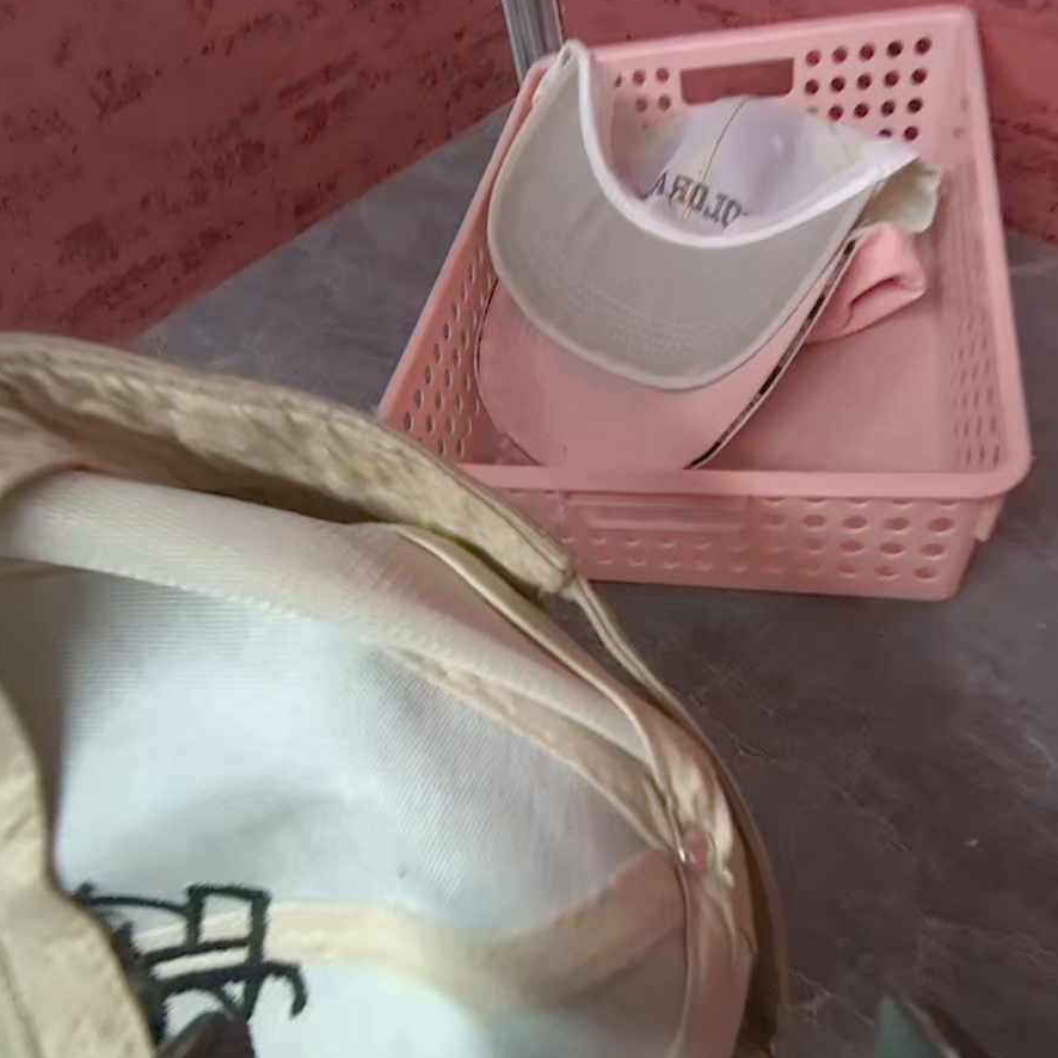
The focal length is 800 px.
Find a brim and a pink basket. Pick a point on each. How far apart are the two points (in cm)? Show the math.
Brim: at (668, 311), depth ~ 41.1 cm
Pink basket: at (850, 496), depth ~ 28.0 cm
Offset across the image ~ 11.3 cm
Depth offset = 41.1 - 28.0 = 13.1 cm
Straight-line distance = sqrt(offset across the image**2 + depth offset**2) = sqrt(11.3**2 + 13.1**2) = 17.3 cm
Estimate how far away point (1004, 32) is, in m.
0.430
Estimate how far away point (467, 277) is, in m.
0.416
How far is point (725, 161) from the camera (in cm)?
44.6
